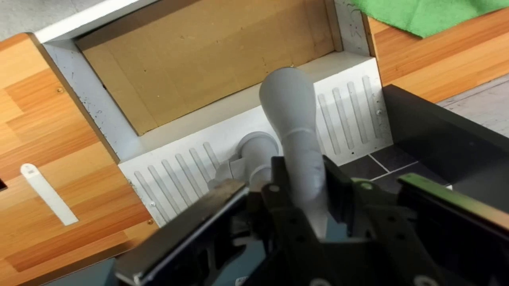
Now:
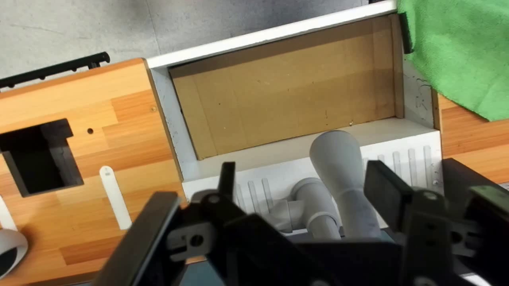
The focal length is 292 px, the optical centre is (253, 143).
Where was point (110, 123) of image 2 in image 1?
[14, 116]
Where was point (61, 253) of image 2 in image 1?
[8, 262]
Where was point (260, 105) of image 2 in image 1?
[190, 64]
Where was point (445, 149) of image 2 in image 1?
[384, 76]
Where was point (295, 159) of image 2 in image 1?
[234, 116]
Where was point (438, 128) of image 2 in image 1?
[374, 54]
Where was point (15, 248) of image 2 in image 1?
out of view
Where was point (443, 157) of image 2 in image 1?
[382, 85]
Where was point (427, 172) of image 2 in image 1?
[369, 103]
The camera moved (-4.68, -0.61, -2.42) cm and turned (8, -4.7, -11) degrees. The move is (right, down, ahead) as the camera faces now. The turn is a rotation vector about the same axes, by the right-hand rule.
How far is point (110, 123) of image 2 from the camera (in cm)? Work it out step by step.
Match in image 1: (14, 116)
Lens distortion: small
Corrected for the turn = (14, 116) rotated by (-8, 4.7, 11) degrees = (59, 117)
Parallax in x = 59 − 110 = -51 px
Pixels from centre = 59 − 253 = -194 px
Depth = (focal length × move right − pixels from centre × move ahead) / parallax = (292 × (-4.68) − (-194) × (-2.42)) / (-51) = (-1366.56 − 469.48) / (-51) = -1836.04 / (-51) = 36.0 cm
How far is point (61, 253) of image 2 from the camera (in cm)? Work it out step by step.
Match in image 1: (8, 262)
Lens distortion: small
Corrected for the turn = (8, 262) rotated by (-8, 4.7, 11) degrees = (13, 255)
Parallax in x = 13 − 61 = -48 px
Pixels from centre = 13 − 253 = -240 px
Depth = (focal length × move right − pixels from centre × move ahead) / parallax = (292 × (-4.68) − (-240) × (-2.42)) / (-48) = (-1366.56 − 580.8) / (-48) = -1947.36 / (-48) = 40.6 cm
